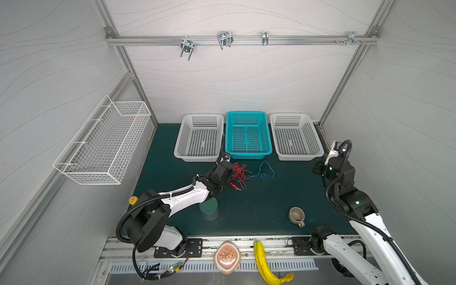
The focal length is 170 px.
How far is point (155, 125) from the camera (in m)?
1.26
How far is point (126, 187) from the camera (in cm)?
92.4
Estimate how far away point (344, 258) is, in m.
0.57
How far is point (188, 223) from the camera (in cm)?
83.7
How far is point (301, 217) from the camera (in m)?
0.81
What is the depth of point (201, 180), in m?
0.64
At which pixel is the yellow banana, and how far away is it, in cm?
(260, 258), 67.9 cm
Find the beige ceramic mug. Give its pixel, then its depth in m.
(296, 215), 0.841 m
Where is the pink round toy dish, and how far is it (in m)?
(227, 257), 0.705 m
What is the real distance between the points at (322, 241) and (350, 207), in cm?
25.9
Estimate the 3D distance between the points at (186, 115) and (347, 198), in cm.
95.8
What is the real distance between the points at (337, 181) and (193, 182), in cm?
45.1
